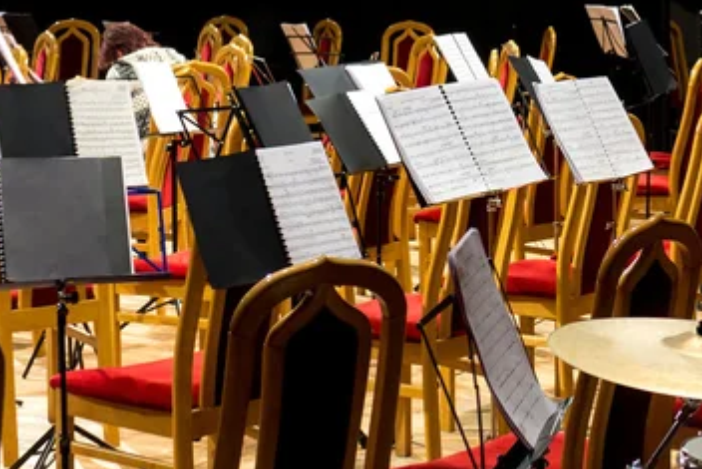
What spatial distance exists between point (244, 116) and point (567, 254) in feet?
3.40

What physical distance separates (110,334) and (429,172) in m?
1.24

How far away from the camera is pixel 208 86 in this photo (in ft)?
19.1

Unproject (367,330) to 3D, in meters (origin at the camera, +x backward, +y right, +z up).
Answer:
(-2.44, 0.03, -0.15)

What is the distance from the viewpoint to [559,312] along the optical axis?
169 inches

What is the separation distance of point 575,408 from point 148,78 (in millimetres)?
3007

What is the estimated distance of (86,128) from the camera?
406 cm

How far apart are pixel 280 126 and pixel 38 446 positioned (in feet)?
3.52

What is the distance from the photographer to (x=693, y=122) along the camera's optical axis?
540 cm

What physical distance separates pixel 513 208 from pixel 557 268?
23 centimetres

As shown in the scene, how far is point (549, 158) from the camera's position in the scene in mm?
5872

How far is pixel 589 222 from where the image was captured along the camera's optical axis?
4247mm

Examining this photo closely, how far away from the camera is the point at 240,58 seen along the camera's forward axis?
643cm

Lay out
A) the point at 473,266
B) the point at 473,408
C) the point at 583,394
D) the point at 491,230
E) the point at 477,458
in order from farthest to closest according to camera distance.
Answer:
1. the point at 473,408
2. the point at 491,230
3. the point at 477,458
4. the point at 583,394
5. the point at 473,266

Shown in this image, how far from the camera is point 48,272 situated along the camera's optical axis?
2.83m

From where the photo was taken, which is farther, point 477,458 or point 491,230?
point 491,230

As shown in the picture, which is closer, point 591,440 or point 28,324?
point 591,440

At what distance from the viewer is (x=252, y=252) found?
2738 millimetres

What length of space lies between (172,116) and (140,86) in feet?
0.58

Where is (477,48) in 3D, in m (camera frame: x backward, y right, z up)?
(-11.36, 0.93, 1.36)

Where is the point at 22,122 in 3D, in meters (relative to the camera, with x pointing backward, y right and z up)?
(-3.75, -0.79, 0.27)

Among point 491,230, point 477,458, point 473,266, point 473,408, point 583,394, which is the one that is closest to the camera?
point 473,266

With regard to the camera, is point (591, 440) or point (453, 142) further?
point (453, 142)
